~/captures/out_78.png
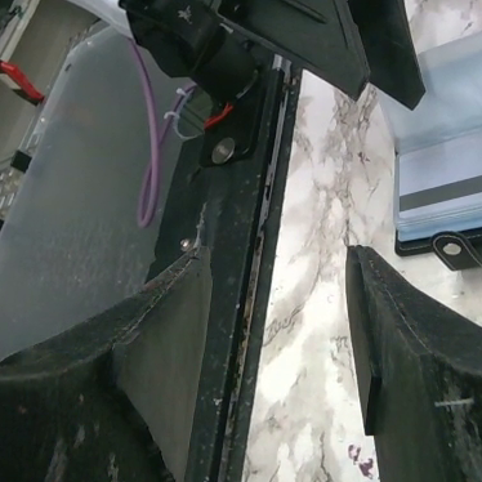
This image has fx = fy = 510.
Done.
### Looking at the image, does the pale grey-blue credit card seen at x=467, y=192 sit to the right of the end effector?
yes

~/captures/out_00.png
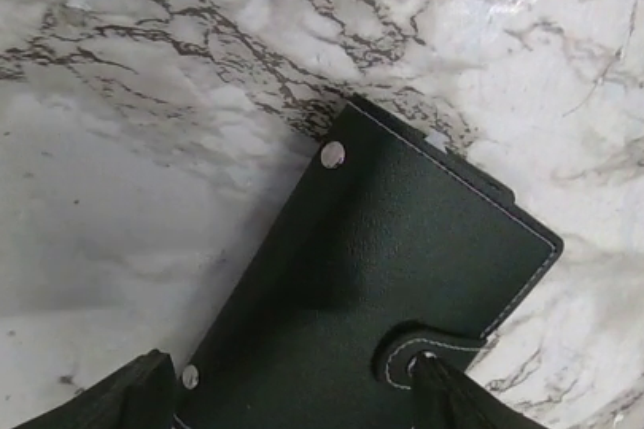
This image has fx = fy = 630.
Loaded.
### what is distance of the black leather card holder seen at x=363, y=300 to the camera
approx. 0.168m

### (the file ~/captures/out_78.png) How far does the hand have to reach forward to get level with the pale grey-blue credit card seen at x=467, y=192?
approx. 0.124m

